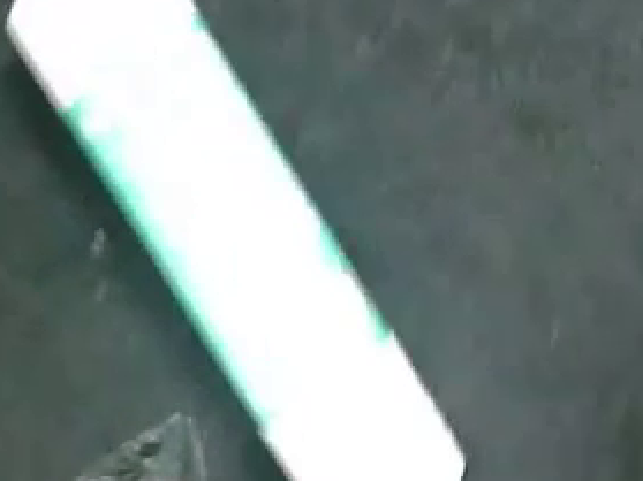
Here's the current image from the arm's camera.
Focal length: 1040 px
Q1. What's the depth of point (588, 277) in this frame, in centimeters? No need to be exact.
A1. 16 cm.

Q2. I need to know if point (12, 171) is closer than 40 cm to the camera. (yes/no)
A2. Yes

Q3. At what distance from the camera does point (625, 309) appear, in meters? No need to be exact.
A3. Close to 0.16 m.

